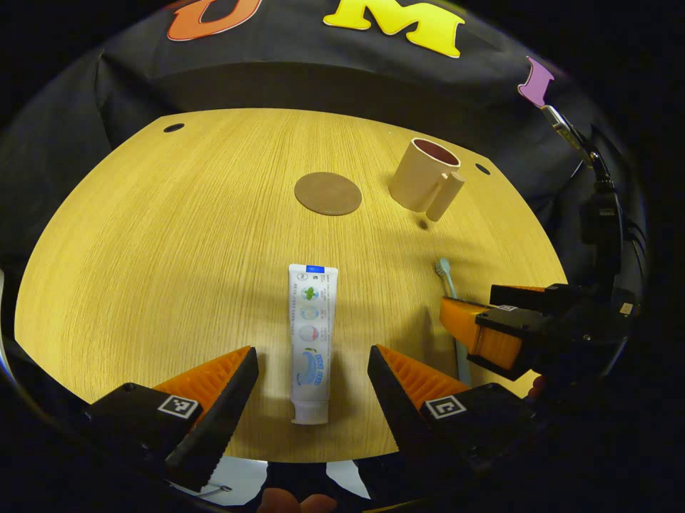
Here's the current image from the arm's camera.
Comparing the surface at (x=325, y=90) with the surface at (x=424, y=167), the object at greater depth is the surface at (x=325, y=90).
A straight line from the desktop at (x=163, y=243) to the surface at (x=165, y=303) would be 97 millimeters long.
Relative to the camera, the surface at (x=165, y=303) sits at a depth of 202 millimeters.
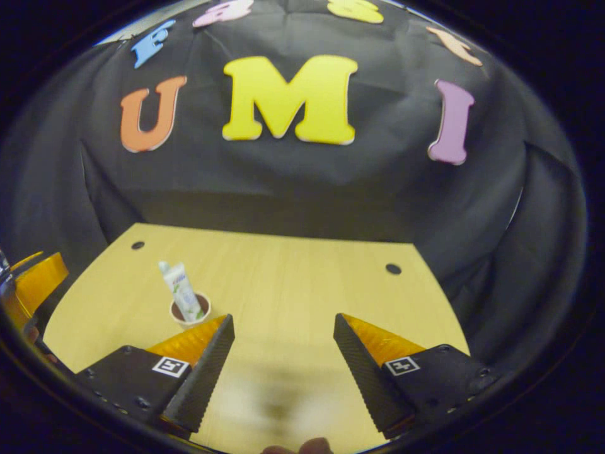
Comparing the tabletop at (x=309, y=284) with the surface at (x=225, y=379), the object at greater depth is the tabletop at (x=309, y=284).
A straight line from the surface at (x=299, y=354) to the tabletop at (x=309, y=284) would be 227 millimeters long.
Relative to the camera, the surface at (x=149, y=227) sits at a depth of 707 millimeters.
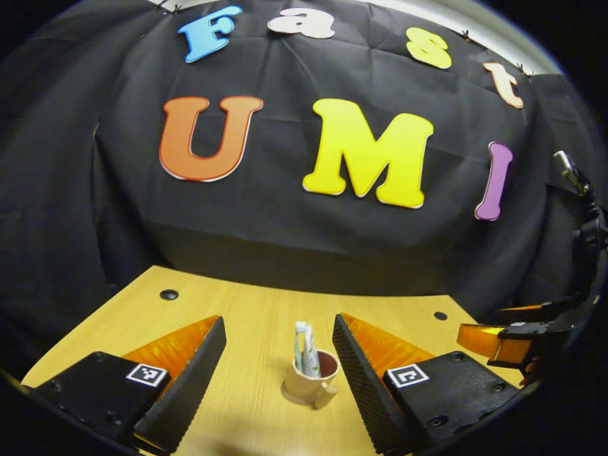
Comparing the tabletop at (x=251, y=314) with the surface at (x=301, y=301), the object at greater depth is the surface at (x=301, y=301).
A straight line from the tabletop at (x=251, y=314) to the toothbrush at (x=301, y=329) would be 312 millimeters long.
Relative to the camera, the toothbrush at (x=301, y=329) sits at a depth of 312 millimeters.
